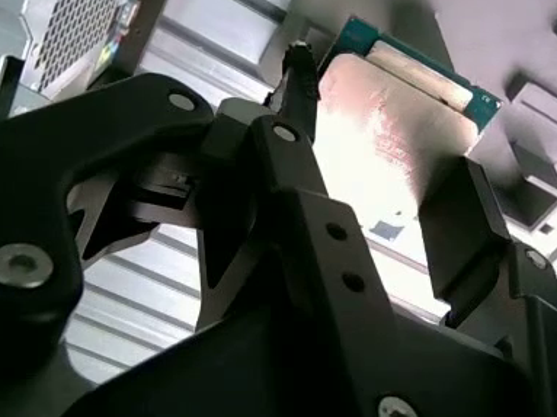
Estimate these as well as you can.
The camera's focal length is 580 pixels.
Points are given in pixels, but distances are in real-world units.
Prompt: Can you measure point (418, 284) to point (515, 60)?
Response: Looks like 196 millimeters.

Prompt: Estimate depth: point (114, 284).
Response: 487 millimeters, roughly.

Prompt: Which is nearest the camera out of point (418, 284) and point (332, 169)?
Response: Point (332, 169) is closer to the camera.

